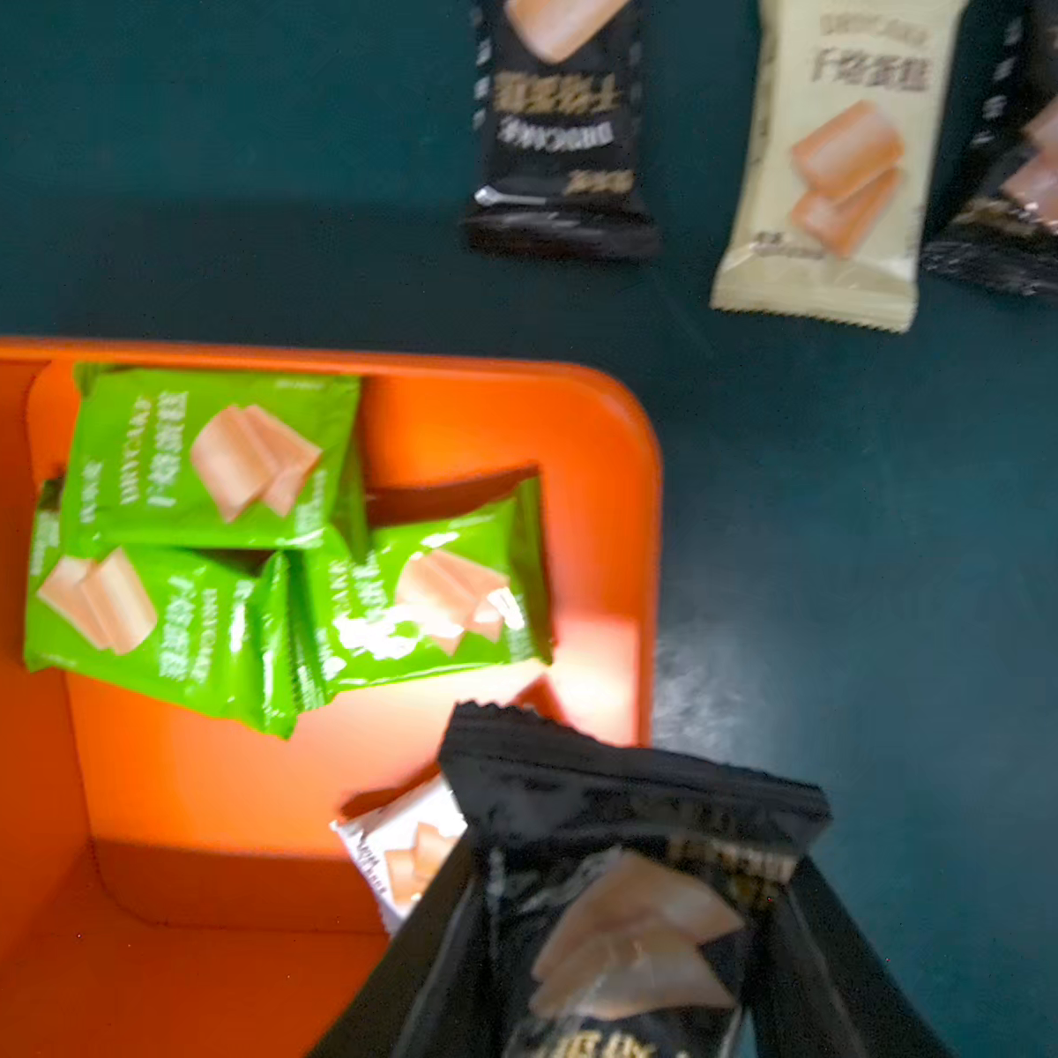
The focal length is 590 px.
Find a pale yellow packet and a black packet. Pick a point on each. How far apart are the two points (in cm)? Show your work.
Pale yellow packet: at (855, 60), depth: about 15.0 cm
Black packet: at (555, 204), depth: about 15.9 cm
Gap across the image: about 8.2 cm
Depth gap = 15.9 - 15.0 = 0.9 cm
Total distance = sqrt(gap across the image^2 + depth gap^2) = sqrt(8.2^2 + 0.9^2) = 8.2 cm
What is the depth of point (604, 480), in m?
0.182
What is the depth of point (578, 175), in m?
0.157
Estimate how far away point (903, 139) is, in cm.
15.4
